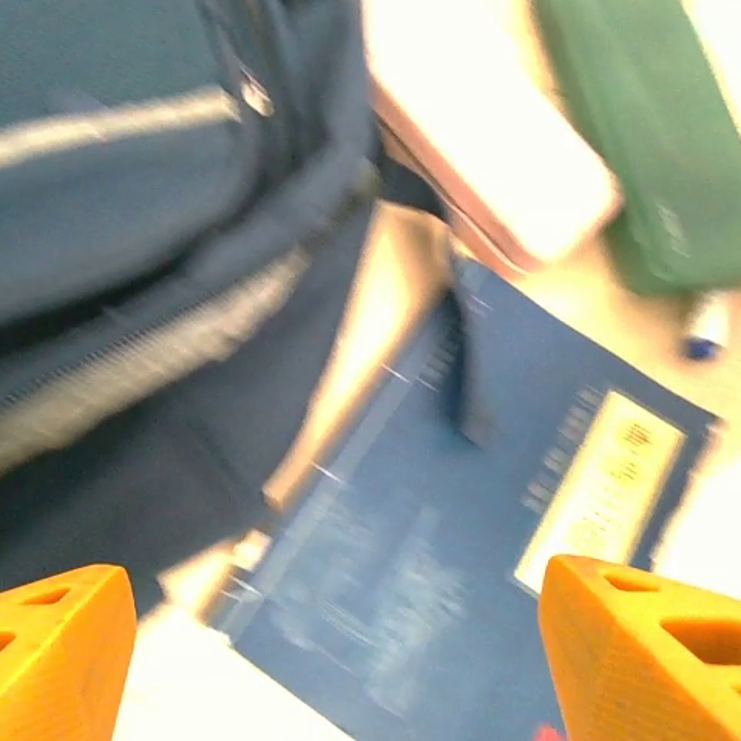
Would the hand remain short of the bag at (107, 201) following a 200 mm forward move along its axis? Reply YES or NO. NO.
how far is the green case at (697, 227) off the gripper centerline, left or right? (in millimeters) right: 162
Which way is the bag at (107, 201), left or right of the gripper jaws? left
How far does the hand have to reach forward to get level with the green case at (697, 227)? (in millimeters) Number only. 196
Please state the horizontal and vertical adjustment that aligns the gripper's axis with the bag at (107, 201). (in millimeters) left: 65 and up: 38
